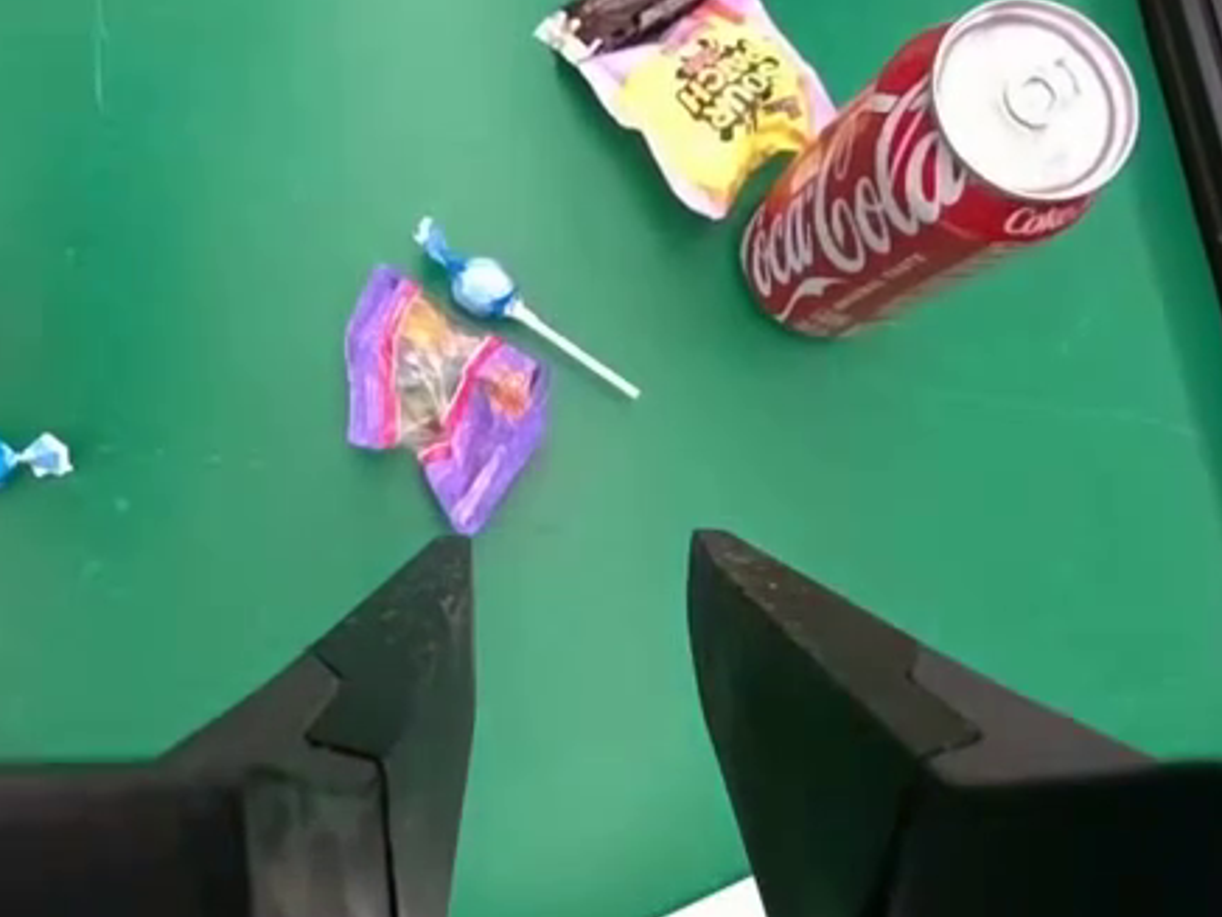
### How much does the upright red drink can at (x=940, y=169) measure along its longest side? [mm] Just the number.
122

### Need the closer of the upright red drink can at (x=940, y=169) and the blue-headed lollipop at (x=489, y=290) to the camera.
upright red drink can

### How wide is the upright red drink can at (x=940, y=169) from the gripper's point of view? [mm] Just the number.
58

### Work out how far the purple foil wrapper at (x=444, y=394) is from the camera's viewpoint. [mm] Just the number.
311

